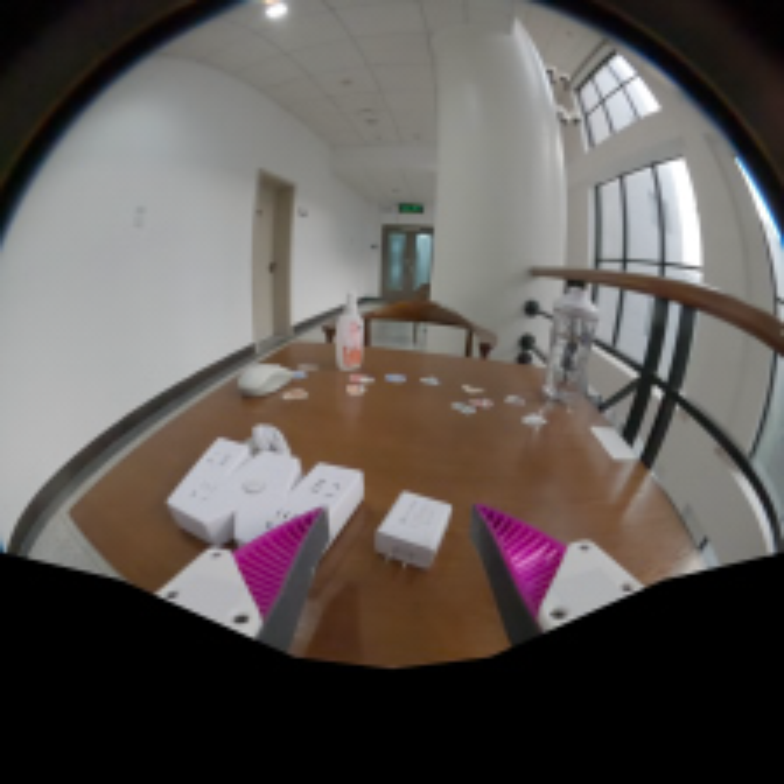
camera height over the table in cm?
About 19.9 cm.

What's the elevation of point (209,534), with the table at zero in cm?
About 1.9 cm.

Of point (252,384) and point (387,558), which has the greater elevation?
Point (252,384).

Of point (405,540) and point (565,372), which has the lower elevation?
Point (405,540).

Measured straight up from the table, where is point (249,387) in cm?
About 1.9 cm.

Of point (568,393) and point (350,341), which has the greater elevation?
Point (350,341).

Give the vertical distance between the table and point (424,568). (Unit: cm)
About 0.0 cm.

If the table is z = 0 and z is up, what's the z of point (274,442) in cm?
About 2.4 cm.

